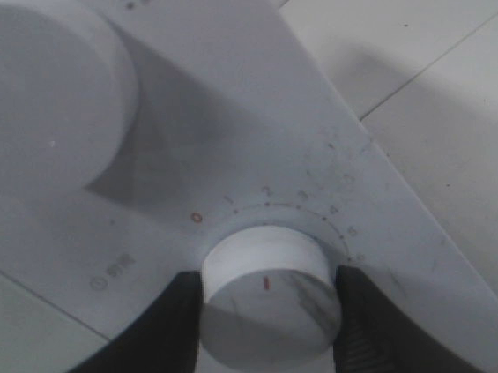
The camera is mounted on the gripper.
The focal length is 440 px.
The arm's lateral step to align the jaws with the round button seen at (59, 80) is 37 mm left.
